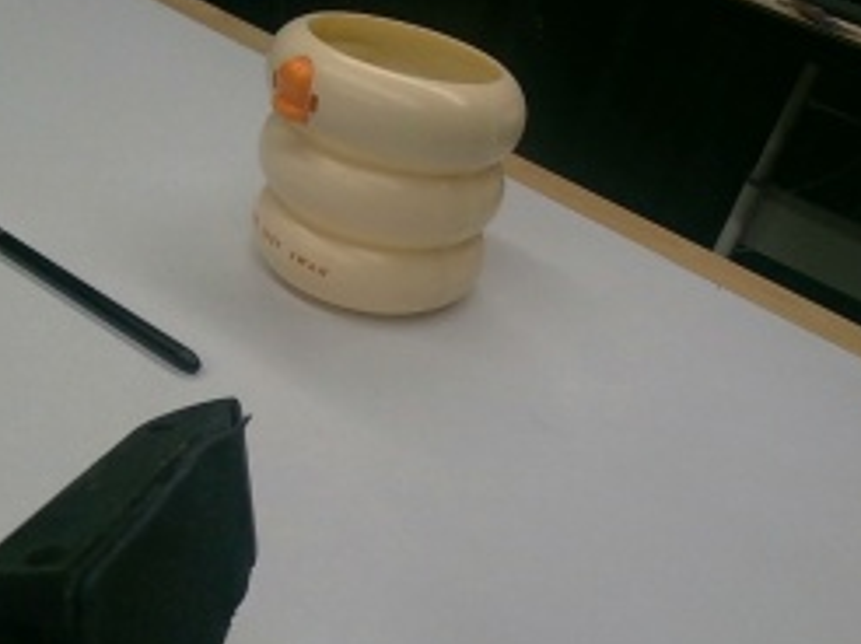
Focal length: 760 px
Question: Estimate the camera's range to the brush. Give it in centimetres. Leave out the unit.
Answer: 28.1

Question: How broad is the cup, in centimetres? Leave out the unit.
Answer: 9.7

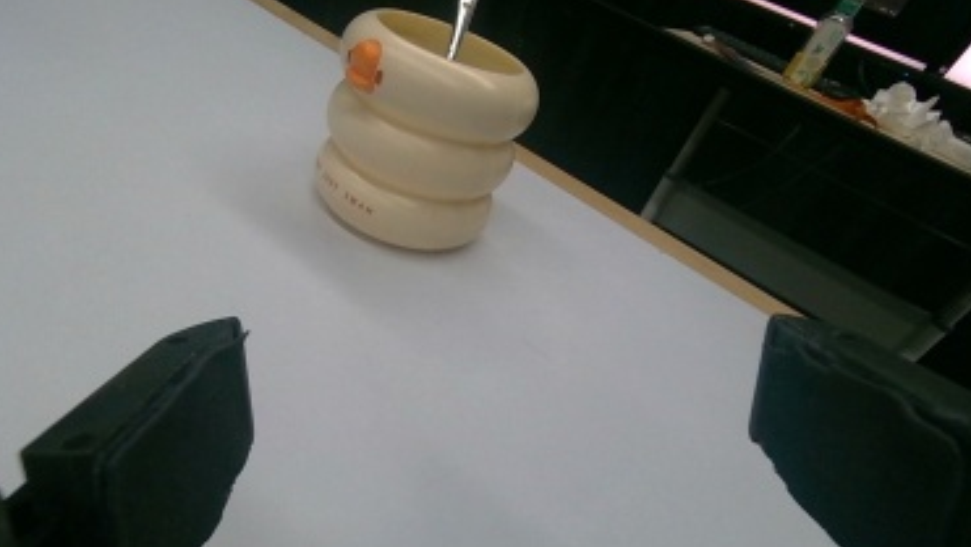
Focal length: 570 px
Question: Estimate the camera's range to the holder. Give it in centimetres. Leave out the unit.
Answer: 26.6

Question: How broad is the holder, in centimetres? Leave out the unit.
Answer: 9.4

